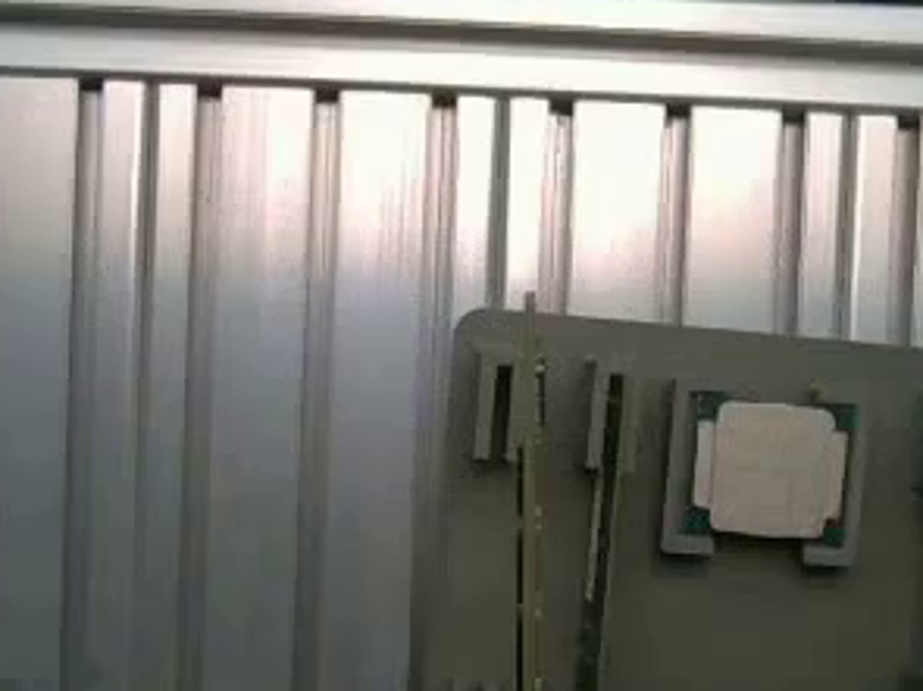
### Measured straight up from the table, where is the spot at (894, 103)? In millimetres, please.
It's 0 millimeters up.

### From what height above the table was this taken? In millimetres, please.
The camera is at 413 millimeters.

